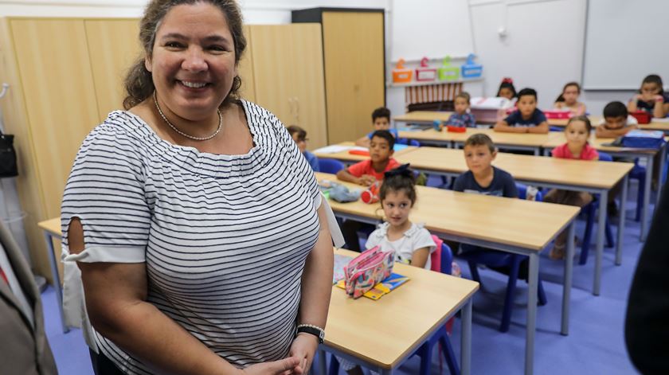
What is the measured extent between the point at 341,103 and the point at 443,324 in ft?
15.1

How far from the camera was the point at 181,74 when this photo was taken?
1.01 meters

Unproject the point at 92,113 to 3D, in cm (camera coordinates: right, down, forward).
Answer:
(-175, -54, 373)

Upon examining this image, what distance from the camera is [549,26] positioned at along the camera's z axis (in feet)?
22.4

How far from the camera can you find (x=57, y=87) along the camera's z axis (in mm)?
3514

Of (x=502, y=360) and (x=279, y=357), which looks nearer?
(x=279, y=357)

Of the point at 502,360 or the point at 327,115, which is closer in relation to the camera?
the point at 502,360

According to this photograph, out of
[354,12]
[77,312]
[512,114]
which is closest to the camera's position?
[77,312]

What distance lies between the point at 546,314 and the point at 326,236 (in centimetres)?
218

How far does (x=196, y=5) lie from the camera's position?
1019 mm

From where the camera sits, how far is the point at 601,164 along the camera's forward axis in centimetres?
354

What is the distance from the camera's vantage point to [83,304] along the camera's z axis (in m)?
1.01

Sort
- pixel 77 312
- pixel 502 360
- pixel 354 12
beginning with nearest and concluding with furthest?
pixel 77 312
pixel 502 360
pixel 354 12

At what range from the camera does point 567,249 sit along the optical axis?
2742 mm

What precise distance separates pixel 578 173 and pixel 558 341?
1.17 meters

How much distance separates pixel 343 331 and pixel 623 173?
250 centimetres

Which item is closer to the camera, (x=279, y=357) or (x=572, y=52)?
(x=279, y=357)

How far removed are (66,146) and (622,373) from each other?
3.64m

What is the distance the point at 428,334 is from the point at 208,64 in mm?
1087

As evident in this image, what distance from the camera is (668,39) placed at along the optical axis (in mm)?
5973

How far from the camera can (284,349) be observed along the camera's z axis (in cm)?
119

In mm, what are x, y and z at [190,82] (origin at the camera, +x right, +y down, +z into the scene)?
(-285, -208, 1021)

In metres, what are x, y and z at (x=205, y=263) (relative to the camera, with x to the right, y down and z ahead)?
(-0.24, 0.14, 0.95)
